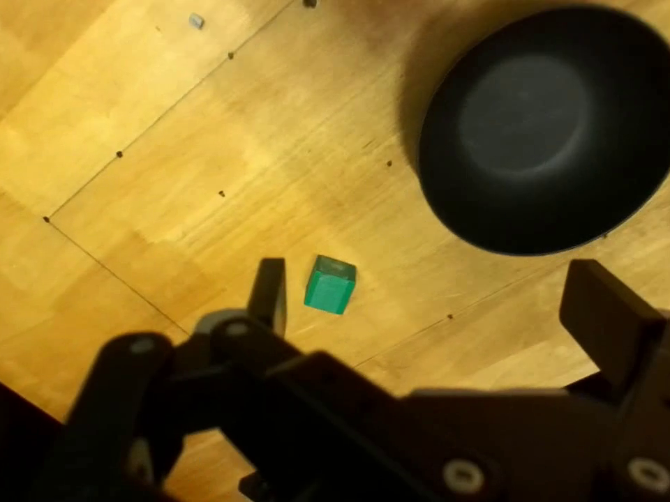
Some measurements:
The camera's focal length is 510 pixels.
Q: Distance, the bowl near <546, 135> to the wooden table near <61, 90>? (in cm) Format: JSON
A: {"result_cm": 37.9}
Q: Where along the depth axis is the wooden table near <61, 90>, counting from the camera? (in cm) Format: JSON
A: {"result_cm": 39.6}
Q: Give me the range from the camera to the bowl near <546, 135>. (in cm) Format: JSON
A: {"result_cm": 39.6}
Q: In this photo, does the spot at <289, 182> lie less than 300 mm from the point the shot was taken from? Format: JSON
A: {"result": false}
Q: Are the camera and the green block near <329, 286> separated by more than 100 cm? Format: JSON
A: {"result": false}
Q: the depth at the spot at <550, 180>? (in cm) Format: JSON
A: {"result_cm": 40.8}
